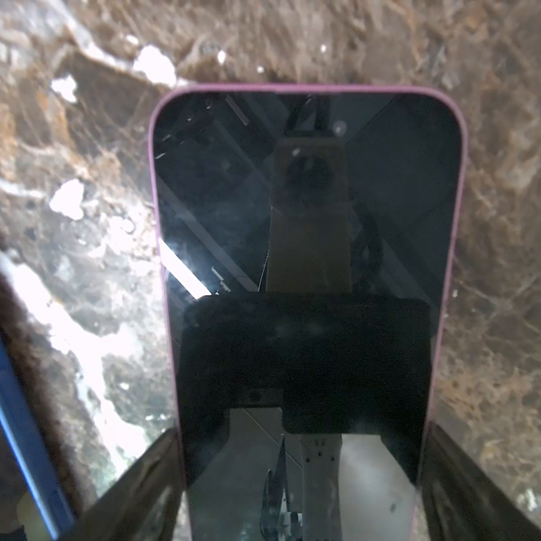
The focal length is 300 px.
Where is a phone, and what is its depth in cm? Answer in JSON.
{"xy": [363, 179], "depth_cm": 7.6}
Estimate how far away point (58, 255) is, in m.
0.083
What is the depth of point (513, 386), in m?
0.092
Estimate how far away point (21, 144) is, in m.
0.076
